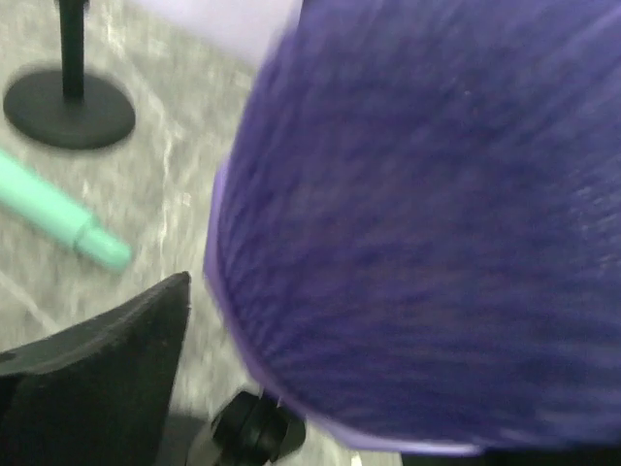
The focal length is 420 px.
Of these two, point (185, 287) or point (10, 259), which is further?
point (10, 259)

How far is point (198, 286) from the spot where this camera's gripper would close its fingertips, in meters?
0.209

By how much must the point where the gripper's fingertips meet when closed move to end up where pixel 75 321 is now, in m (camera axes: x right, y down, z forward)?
(-0.154, 0.043, 0.136)

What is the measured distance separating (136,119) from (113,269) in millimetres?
177

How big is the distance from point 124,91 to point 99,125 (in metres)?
0.059

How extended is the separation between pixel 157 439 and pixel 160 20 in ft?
1.841

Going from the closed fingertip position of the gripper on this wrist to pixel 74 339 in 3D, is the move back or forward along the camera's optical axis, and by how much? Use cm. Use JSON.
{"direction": "back", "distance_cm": 6.4}

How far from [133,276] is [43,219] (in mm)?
75

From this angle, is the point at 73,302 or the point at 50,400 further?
the point at 73,302

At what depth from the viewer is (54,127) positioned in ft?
1.167

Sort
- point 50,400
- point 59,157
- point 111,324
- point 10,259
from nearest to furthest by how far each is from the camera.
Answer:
point 50,400 → point 111,324 → point 10,259 → point 59,157

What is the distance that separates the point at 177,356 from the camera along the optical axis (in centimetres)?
13.4

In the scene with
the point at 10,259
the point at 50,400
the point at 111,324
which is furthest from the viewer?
the point at 10,259

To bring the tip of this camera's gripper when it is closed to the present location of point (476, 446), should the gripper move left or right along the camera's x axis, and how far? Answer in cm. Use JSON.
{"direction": "right", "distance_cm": 3.6}

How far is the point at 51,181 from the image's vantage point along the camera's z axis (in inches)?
13.40

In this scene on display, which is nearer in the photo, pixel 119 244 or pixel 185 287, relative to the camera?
pixel 185 287

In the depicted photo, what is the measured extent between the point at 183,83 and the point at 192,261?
0.242 metres

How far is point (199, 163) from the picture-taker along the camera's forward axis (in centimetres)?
42.0

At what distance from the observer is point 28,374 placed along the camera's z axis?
0.061m

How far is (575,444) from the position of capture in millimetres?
49

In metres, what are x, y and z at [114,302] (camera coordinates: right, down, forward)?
(-0.145, 0.051, 0.304)

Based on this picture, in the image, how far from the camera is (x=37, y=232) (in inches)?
12.24

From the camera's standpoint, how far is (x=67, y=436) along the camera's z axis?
71 millimetres

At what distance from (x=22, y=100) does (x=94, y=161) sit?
0.081 metres

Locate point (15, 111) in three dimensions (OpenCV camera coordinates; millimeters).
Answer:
(-255, -105, 351)

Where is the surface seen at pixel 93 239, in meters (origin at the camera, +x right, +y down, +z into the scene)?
(-0.158, 0.005, 0.300)

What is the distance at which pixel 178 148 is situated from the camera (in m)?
0.420
